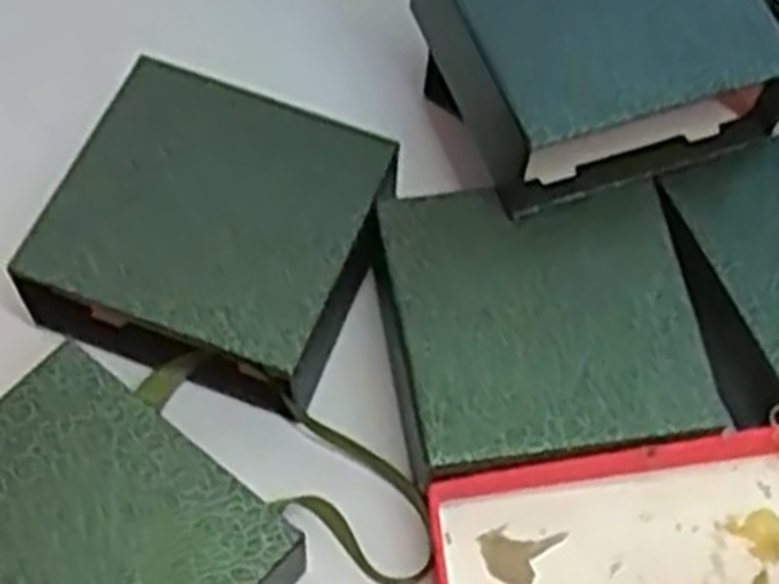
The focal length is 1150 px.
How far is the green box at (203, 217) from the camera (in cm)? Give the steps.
Opposite edges: (63, 177), (360, 285)
True span ~ 10.1 cm
Span in the image = sqrt((360 - 63)**2 + (285 - 177)**2) = 316 px
Distance from the camera = focal length * true span / span in the image = 1150 * 10.1 / 316 = 36.8 cm
